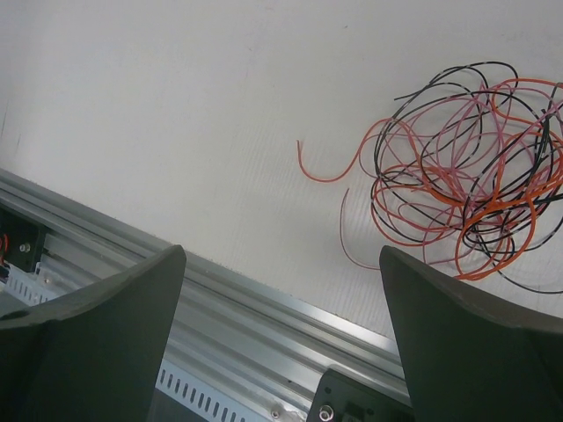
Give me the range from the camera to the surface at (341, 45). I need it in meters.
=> Its depth is about 0.324 m.
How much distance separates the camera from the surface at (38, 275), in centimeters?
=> Roughly 47.2 cm from the viewpoint.
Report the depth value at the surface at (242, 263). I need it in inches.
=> Close to 14.3 in.
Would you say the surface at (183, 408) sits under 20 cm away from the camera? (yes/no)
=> No.
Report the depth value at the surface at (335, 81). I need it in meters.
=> About 0.326 m from the camera.
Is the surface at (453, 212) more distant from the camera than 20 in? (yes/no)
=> No.
